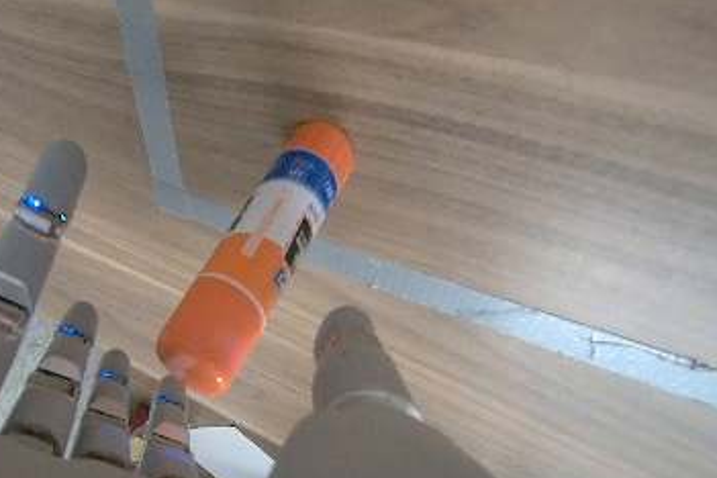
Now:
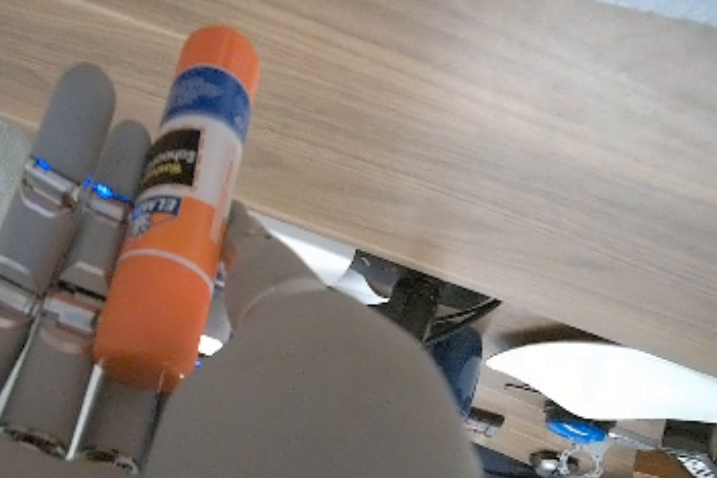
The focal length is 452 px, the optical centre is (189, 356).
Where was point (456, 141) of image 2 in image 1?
[546, 473]
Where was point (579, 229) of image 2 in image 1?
out of view
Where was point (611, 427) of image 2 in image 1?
out of view
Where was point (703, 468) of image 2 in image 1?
out of view
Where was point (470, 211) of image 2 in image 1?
out of view
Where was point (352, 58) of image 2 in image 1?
[425, 381]
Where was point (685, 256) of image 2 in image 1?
out of view
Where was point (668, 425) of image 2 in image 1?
out of view
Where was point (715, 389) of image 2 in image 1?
out of view
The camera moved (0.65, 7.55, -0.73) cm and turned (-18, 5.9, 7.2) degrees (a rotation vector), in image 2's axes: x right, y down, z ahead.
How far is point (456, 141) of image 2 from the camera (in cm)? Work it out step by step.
In image 1: (546, 473)
Lens distortion: small, but non-square pixels can throw off triangulation
Depth by eye ~ 27.8 cm
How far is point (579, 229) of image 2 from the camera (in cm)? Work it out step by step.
In image 1: out of view, so can't triangulate
Depth by eye ~ 30.0 cm
